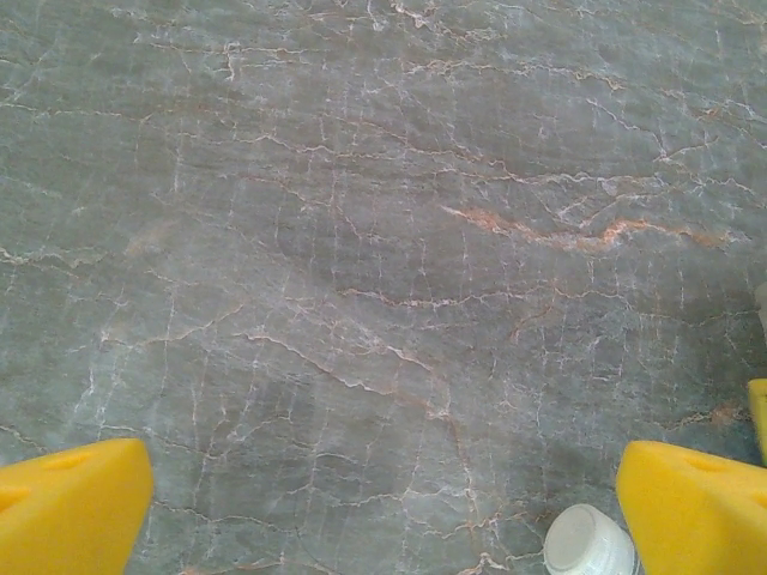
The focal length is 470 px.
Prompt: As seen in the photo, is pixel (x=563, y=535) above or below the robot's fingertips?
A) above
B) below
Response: B

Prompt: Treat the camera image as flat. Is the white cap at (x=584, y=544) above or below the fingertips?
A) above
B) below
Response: B

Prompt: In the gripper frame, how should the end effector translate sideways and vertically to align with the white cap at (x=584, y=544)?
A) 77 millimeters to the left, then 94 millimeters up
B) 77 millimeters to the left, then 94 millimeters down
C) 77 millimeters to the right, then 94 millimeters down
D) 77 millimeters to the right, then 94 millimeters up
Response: C

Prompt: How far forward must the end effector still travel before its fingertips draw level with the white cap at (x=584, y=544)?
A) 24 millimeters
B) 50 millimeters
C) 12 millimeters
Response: B

